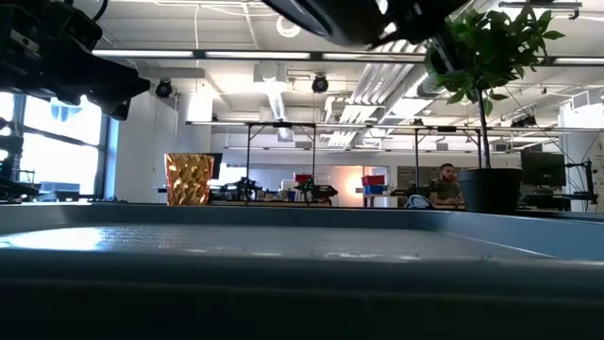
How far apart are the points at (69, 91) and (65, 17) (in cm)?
9.1
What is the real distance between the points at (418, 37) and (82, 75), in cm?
39.1
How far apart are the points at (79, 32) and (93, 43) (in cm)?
3.2
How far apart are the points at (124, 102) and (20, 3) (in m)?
0.152
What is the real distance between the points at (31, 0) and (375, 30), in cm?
42.3
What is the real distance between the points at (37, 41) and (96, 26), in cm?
7.2
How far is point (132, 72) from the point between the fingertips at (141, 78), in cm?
1.6
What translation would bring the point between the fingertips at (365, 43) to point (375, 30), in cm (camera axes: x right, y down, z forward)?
0.8, -1.0, -1.1
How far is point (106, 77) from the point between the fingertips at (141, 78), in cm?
3.5
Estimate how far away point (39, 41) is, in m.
0.347
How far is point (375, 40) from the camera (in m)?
0.356
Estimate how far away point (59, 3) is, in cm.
35.8
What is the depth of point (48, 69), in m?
0.324
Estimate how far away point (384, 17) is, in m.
0.345
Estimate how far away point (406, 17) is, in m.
0.420
